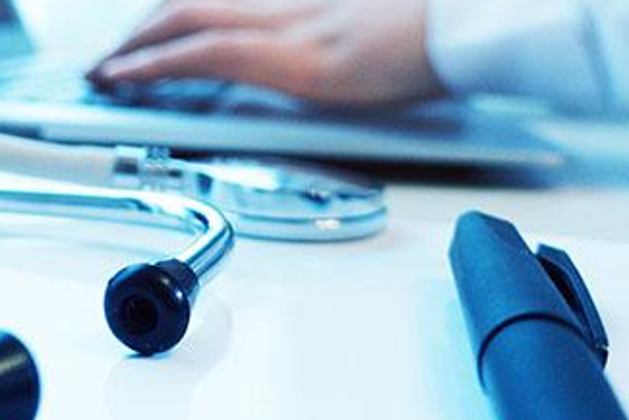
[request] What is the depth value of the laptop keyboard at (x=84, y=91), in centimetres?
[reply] 52.7
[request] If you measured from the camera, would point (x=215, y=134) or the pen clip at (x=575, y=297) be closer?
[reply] pen clip at (x=575, y=297)
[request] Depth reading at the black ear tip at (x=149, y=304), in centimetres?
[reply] 26.2
